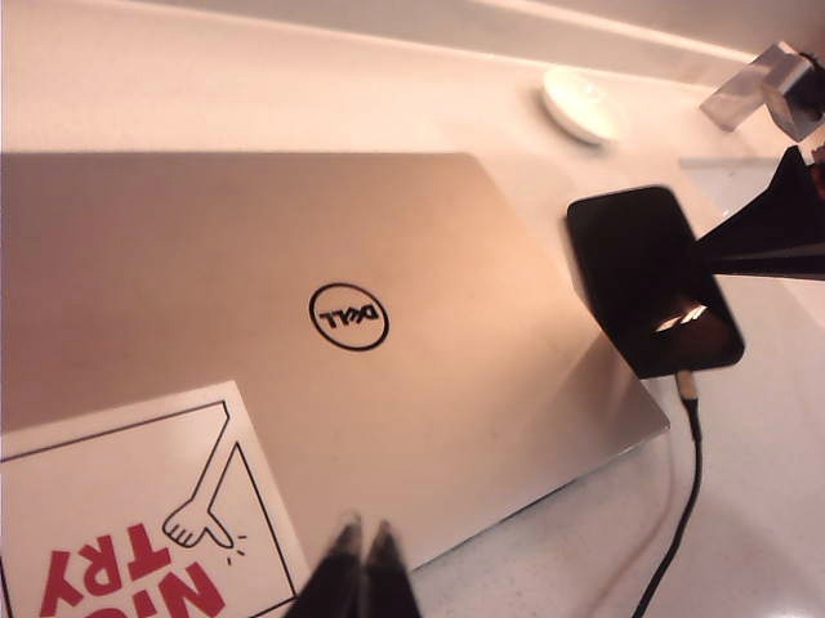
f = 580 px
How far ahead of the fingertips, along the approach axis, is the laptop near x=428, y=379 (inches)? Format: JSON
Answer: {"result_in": 6}
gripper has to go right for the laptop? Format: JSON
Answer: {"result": true}
